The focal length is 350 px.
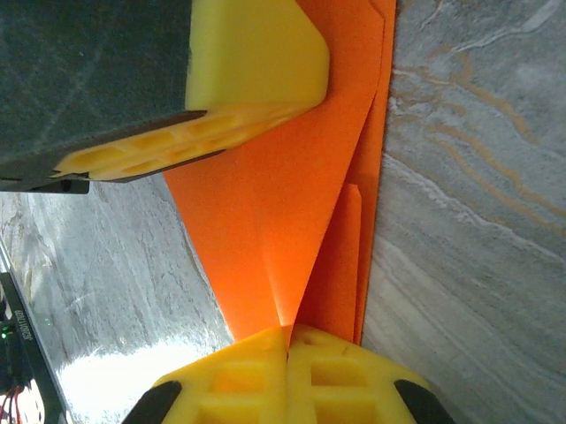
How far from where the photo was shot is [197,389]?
0.204ft

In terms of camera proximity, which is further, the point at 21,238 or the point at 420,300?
the point at 21,238

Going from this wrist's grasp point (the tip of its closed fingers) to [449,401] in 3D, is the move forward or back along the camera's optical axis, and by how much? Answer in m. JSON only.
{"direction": "back", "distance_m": 0.024}

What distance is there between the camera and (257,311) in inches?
4.23

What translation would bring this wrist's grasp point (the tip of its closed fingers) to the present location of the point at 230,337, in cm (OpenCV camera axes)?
(-1.9, 0.7, 2.4)

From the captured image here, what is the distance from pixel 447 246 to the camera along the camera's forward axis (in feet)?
0.227

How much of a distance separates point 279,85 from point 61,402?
1.005 feet

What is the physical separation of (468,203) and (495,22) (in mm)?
33

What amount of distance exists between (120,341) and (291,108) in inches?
6.35

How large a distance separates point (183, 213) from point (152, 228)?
28 millimetres

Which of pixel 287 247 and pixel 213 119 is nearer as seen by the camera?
pixel 213 119

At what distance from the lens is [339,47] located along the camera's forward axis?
0.083 metres

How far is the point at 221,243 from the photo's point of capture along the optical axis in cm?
11.9

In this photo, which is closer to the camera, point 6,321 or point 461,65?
point 461,65

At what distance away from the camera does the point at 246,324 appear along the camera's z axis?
0.364 ft

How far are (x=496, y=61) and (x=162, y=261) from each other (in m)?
0.134

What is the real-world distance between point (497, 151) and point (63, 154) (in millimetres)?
78

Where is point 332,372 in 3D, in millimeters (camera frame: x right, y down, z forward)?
(10, 33, 71)

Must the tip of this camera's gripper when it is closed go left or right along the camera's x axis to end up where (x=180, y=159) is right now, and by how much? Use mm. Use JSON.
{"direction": "left", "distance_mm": 31}

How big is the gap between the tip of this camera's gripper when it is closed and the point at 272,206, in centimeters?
3.8

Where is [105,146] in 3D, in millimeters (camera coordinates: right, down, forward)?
(-33, -12, 63)

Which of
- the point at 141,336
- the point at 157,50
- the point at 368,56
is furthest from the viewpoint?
the point at 141,336

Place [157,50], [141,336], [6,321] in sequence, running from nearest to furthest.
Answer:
[157,50] → [141,336] → [6,321]

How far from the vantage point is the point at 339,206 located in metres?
0.085

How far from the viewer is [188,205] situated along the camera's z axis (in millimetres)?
131

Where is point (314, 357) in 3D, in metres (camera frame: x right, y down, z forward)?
(0.006, 0.030, 0.072)

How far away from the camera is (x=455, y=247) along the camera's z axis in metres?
0.068
